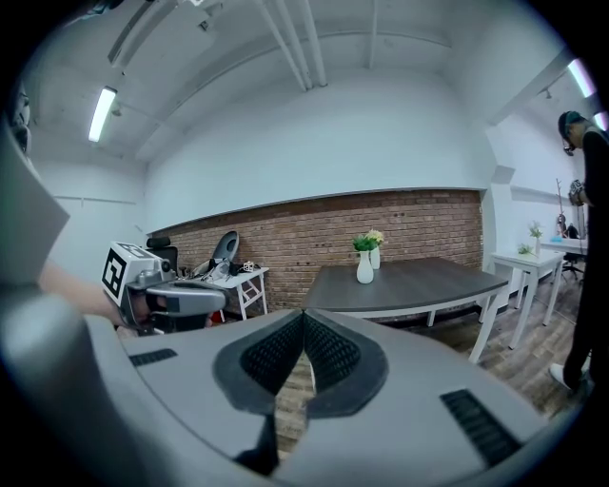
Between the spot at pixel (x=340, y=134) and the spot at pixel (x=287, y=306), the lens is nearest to the spot at pixel (x=340, y=134).
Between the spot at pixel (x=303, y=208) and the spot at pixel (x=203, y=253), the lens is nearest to the spot at pixel (x=303, y=208).
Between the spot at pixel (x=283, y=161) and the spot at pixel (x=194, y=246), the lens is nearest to the spot at pixel (x=283, y=161).
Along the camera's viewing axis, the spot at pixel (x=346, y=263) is 1.36 metres out.
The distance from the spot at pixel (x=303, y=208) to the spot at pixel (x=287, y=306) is 1.10 metres.
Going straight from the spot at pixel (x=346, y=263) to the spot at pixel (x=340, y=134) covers 1.27 metres.
